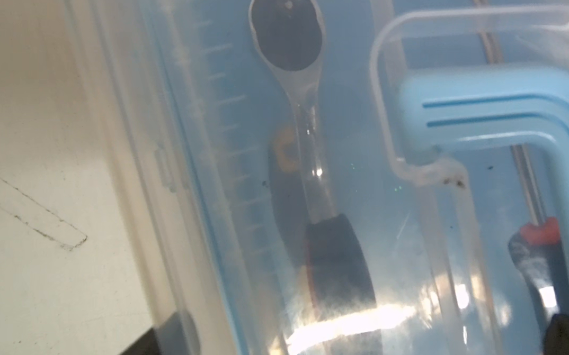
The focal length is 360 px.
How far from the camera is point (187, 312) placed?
0.508ft

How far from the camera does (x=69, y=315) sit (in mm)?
232

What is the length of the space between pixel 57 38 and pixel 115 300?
133 mm

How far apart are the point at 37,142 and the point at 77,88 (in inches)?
1.30

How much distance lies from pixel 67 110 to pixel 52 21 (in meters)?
0.043

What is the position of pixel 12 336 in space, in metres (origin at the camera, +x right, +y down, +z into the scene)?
(-0.136, 0.075, 0.237)

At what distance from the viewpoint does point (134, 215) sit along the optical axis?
0.218 metres

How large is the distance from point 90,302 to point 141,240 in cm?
4.1

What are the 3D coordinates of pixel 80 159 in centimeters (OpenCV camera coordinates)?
(-10.2, -1.1, 21.7)

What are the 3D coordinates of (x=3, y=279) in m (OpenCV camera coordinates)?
(-0.140, 0.047, 0.232)

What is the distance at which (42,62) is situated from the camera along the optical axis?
0.211 m

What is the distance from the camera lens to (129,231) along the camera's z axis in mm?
220

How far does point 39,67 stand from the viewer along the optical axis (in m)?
0.211

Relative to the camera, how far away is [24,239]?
228 mm

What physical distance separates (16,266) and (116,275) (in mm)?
49

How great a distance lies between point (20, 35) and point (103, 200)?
8.9 cm

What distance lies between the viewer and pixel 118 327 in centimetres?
23.0

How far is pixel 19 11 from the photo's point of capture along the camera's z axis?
0.208 m
